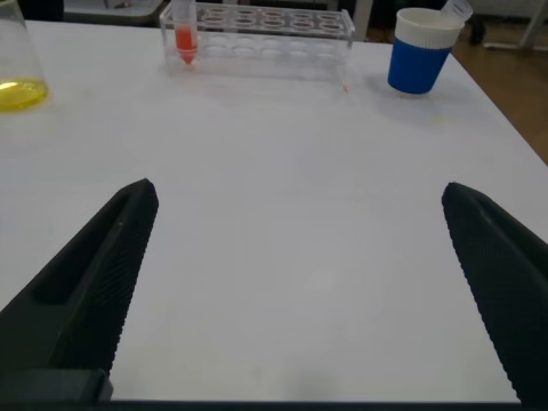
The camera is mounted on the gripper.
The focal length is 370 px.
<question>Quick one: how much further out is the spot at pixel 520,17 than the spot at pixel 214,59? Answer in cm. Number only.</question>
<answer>272.5</answer>
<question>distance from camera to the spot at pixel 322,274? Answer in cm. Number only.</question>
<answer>28.1</answer>
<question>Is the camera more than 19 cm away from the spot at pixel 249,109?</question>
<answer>yep</answer>
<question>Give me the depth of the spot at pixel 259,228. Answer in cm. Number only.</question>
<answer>31.0</answer>
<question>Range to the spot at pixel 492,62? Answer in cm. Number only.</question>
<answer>254.5</answer>
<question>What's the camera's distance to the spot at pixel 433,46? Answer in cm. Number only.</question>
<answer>43.5</answer>
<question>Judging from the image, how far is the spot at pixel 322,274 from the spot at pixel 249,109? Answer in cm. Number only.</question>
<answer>24.7</answer>
